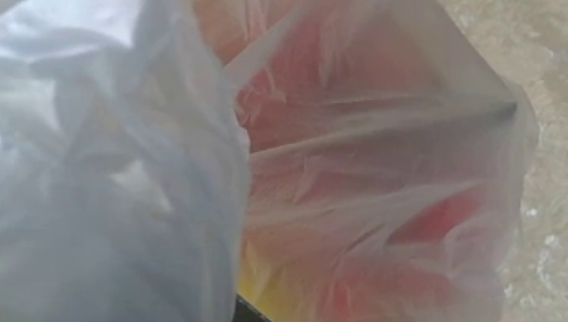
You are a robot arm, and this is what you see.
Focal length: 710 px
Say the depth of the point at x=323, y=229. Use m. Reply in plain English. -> The depth is 0.319 m.
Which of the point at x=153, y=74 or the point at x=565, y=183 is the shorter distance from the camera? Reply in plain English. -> The point at x=153, y=74 is in front.
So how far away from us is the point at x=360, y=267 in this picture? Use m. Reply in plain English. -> Approximately 0.324 m.
